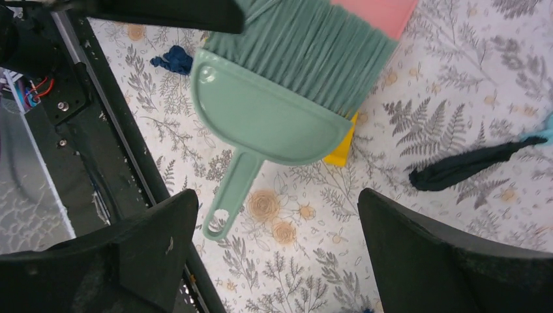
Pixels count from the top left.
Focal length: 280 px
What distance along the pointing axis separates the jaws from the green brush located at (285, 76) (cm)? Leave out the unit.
8.7

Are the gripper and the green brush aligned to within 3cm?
yes

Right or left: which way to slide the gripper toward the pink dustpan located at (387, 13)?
right

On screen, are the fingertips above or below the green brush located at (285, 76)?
below

